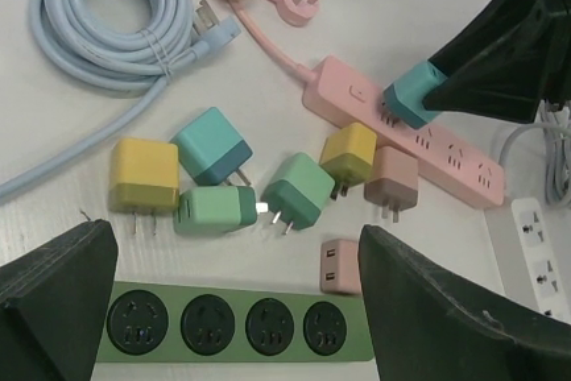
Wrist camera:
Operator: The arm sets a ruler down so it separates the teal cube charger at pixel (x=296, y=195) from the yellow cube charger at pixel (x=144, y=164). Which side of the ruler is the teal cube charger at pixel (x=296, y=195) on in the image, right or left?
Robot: right
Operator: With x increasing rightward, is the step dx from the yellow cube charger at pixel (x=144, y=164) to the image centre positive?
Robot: yes
